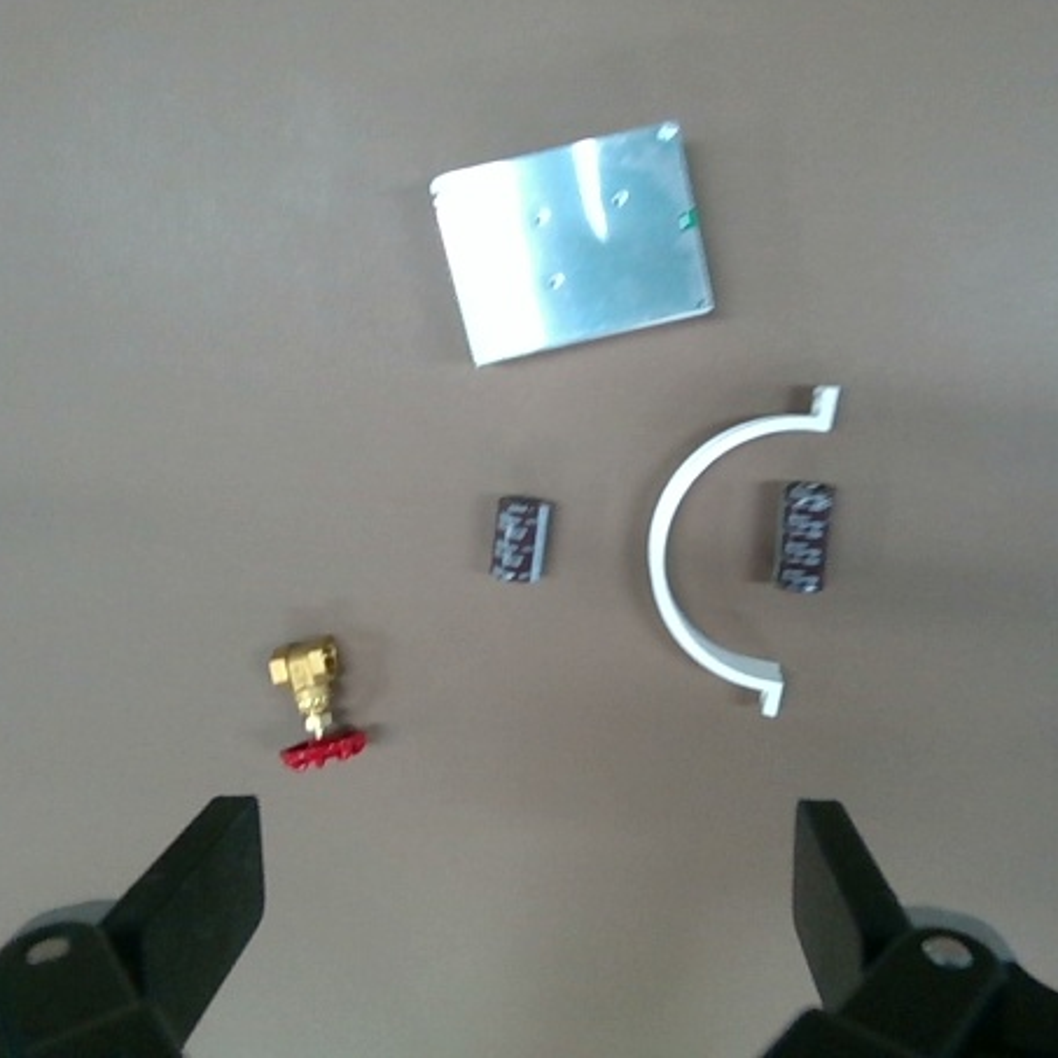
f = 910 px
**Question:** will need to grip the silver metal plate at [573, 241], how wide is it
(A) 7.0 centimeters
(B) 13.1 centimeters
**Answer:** B

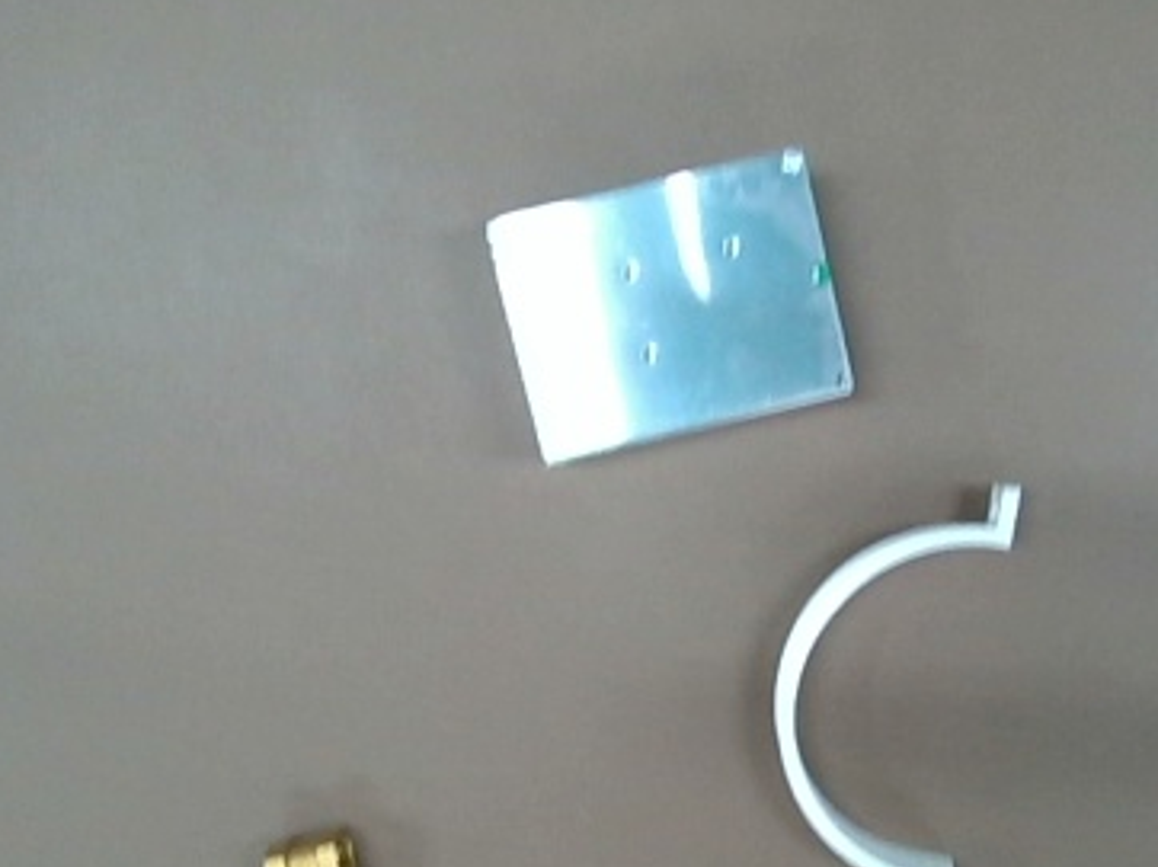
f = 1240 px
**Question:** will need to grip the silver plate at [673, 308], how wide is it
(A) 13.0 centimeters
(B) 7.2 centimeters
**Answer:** A

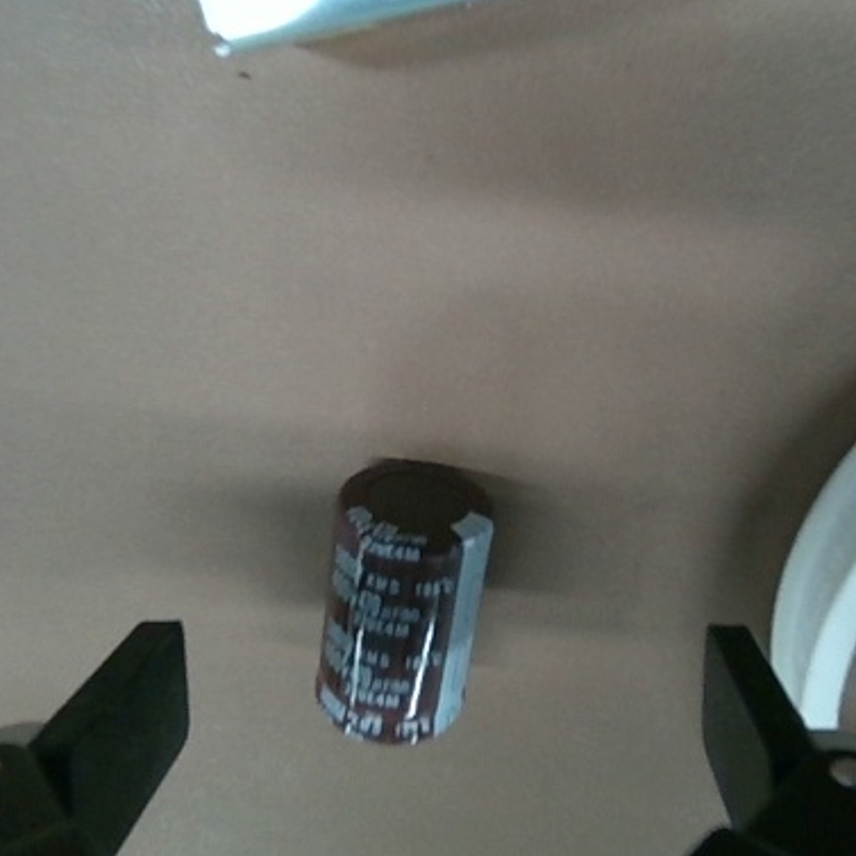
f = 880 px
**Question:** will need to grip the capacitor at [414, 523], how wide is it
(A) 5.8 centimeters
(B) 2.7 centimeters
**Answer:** B

